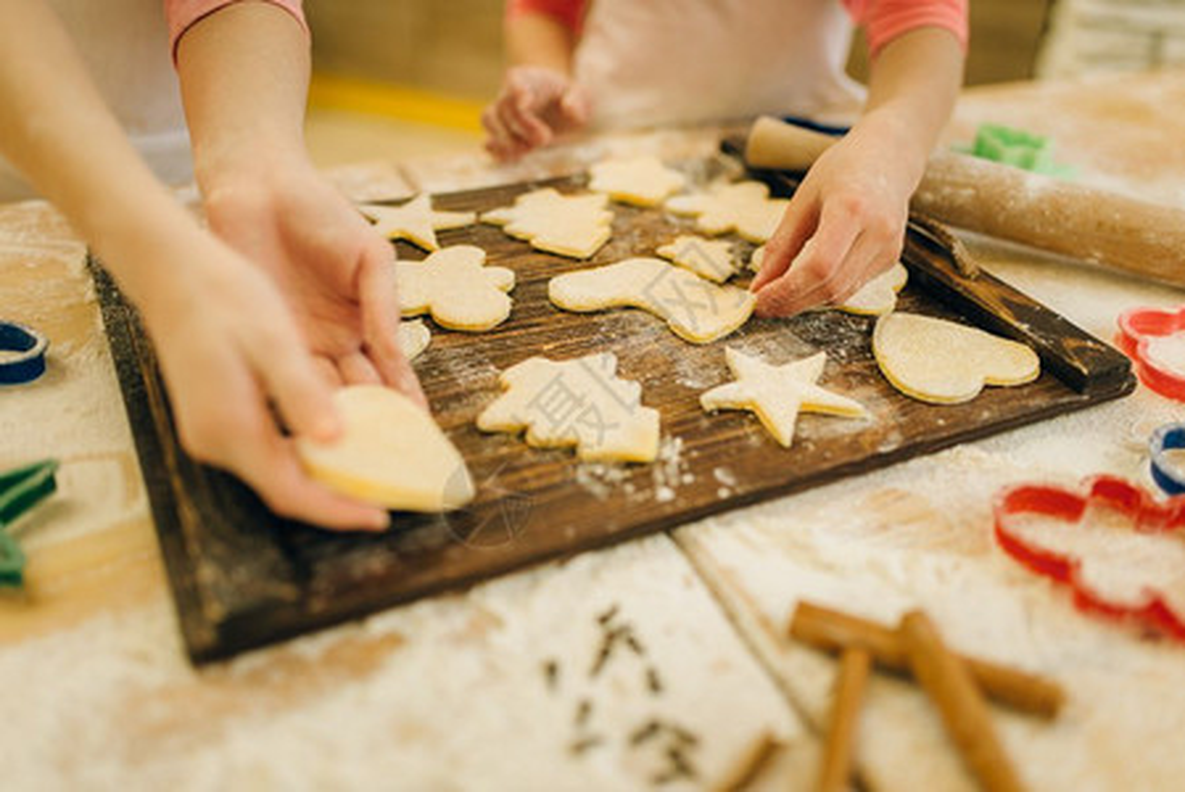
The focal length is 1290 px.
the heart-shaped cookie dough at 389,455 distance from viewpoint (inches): 17
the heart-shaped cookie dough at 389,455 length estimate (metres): 0.06
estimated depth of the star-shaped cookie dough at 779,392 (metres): 0.50
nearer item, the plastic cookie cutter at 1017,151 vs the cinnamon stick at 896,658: cinnamon stick
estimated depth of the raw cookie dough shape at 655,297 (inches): 23
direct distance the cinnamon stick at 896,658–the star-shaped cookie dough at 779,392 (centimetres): 13
